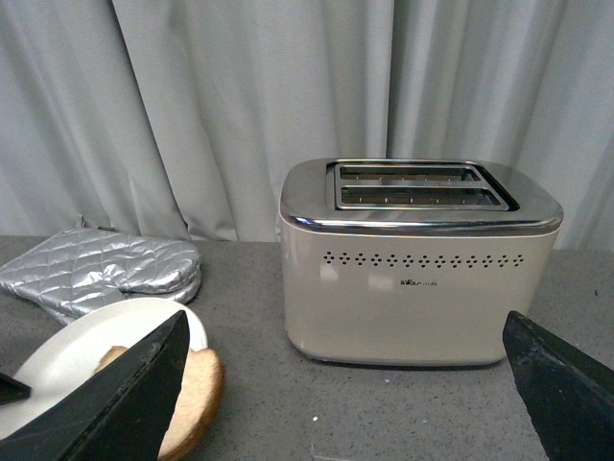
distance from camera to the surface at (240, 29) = 0.485 m
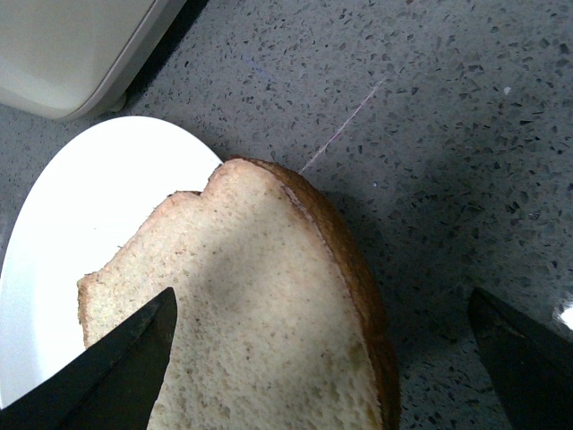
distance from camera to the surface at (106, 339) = 0.078 m
